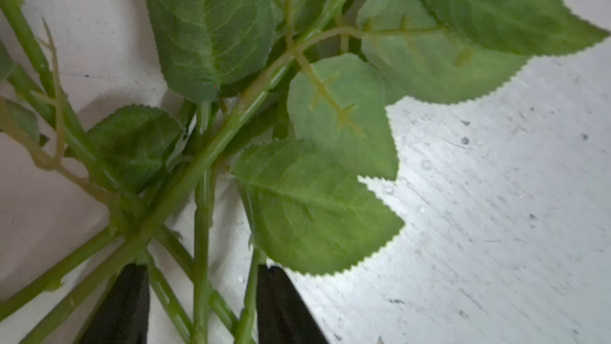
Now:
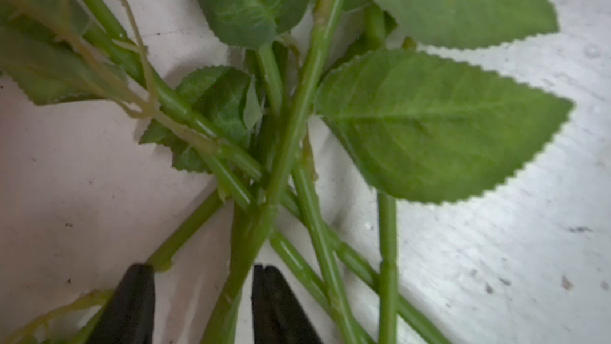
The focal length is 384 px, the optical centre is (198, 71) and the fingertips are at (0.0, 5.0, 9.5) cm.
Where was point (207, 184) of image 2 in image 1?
[102, 220]
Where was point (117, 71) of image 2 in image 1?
[31, 119]
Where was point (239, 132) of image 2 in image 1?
[157, 171]
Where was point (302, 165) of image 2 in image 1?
[202, 212]
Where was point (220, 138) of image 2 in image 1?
[121, 189]
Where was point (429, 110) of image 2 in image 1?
[316, 199]
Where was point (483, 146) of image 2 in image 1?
[343, 238]
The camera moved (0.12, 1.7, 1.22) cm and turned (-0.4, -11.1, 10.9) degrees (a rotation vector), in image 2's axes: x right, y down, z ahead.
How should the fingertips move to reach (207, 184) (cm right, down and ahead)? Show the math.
Same point in image 1: (102, 220)
Lens distortion: small, but non-square pixels can throw off triangulation
Depth ≈ 12.8 cm
Right of the camera ≈ 0.3 cm
Down from the camera ≈ 3.5 cm
From the fingertips = (right, down, depth) − fingertips = (0.3, 3.5, 12.8) − (0.0, 5.0, 9.5) = (0.3, -1.5, 3.3) cm
Between the fingers? no
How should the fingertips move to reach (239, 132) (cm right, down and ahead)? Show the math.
Same point in image 1: (157, 171)
Lens distortion: small, but non-square pixels can throw off triangulation
Depth ≈ 11.3 cm
Right of the camera = (x − centre x) × depth / focal length = (239 − 198) × 11.3 / 384 = 1.2 cm
Down from the camera = (y − centre y) × depth / focal length = (132 − 71) × 11.3 / 384 = 1.8 cm
From the fingertips = (right, down, depth) − fingertips = (1.2, 1.8, 11.3) − (0.0, 5.0, 9.5) = (1.2, -3.2, 1.8) cm
Between the fingers? no
